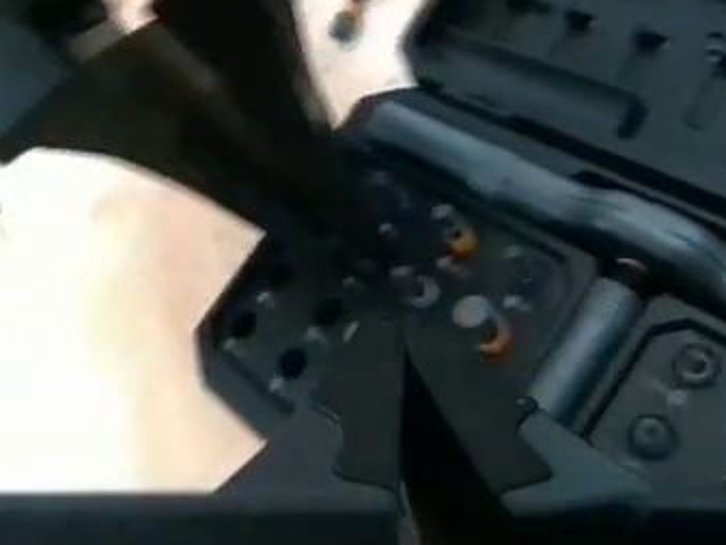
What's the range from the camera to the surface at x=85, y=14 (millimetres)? 131
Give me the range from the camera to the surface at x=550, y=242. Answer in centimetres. 16
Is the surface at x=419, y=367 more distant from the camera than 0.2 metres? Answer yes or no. No
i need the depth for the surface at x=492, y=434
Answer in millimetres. 69
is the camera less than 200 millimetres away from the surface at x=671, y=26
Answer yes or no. Yes
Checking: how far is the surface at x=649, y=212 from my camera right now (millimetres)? 148
